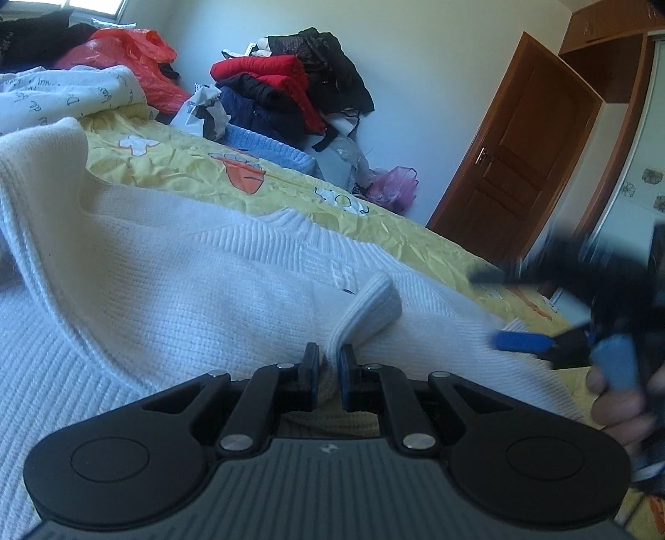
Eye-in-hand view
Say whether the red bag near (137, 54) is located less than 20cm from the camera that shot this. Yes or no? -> no
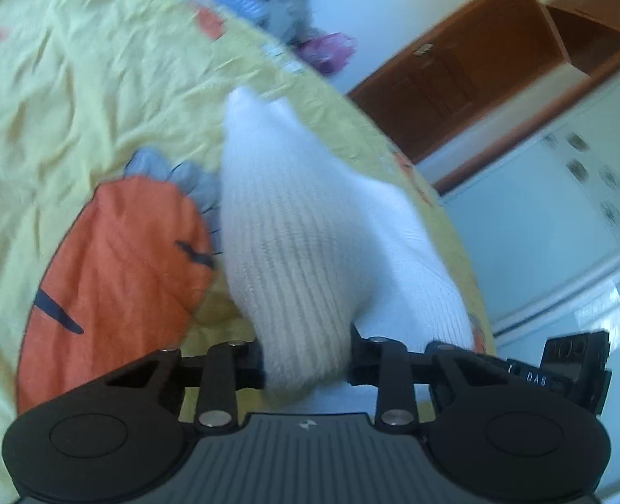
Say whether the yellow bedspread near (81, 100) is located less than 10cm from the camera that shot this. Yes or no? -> no
